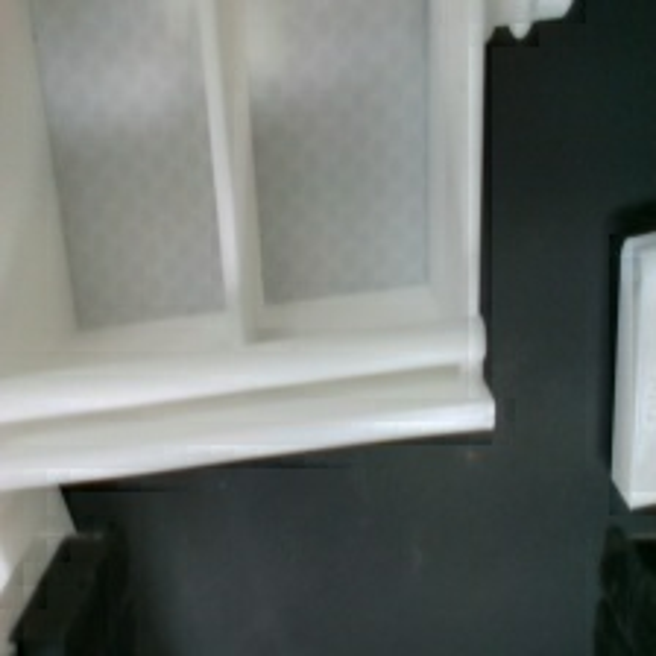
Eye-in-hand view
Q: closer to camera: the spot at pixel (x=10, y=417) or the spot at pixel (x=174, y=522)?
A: I'd say the spot at pixel (x=10, y=417).
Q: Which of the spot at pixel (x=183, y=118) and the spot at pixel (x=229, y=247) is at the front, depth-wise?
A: The spot at pixel (x=229, y=247) is closer.
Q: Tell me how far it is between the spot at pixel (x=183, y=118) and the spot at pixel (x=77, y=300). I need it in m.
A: Just about 0.053 m.
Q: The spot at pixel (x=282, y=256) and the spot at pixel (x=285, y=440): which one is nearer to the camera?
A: The spot at pixel (x=285, y=440), I think.
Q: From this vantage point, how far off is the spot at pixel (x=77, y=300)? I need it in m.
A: That's 0.163 m.
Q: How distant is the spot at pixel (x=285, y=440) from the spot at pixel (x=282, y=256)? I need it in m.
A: 0.057 m or so.
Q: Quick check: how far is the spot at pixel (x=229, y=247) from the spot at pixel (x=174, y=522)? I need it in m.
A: ~0.086 m
